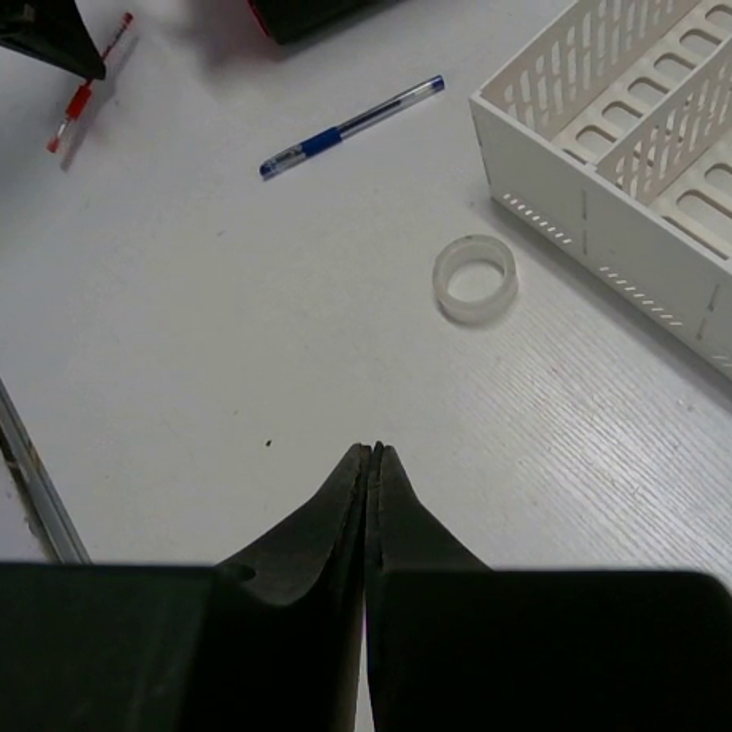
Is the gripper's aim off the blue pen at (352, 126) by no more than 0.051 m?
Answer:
No
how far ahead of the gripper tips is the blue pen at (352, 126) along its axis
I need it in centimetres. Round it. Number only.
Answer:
36
